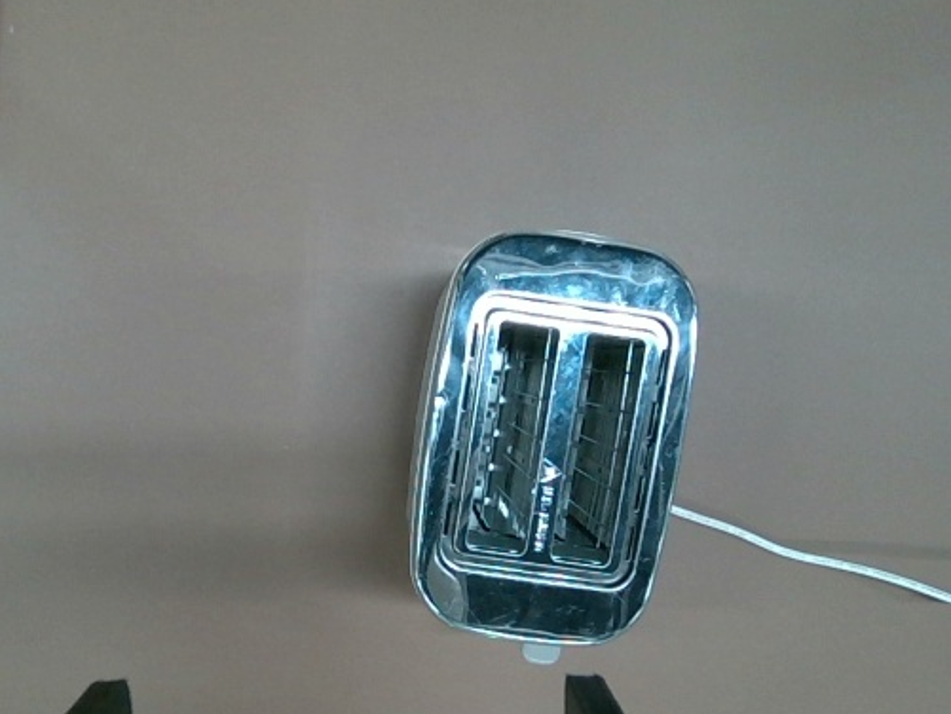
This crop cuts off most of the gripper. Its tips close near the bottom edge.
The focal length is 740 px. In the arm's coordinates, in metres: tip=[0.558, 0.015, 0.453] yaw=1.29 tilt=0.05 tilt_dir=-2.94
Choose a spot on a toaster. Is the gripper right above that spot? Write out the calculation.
Toaster: pixel (553, 460)
Where the gripper would land: (392, 454)
Error right in the image: about 0.100 m
Error up in the image: about 0.016 m
Image right, in the arm's axes = (cos(yaw), sin(yaw)) = (cos(1.29), sin(1.29)) = (0.277, 0.961)
Image up, in the arm's axes = (-sin(yaw), cos(yaw)) = (-0.961, 0.277)
Move = error right * image right + error up * image up = 0.100 * (0.277, 0.961) + 0.016 * (-0.961, 0.277) = (0.012, 0.101) m
Goal = tip + move = (0.558, 0.015) + (0.012, 0.101) = (0.570, 0.116) m
Length of the move = sqrt(0.012^2 + 0.101^2) = 0.102 m
Lined up (within 0.02 m)? 0.102 >= 0.02, so no
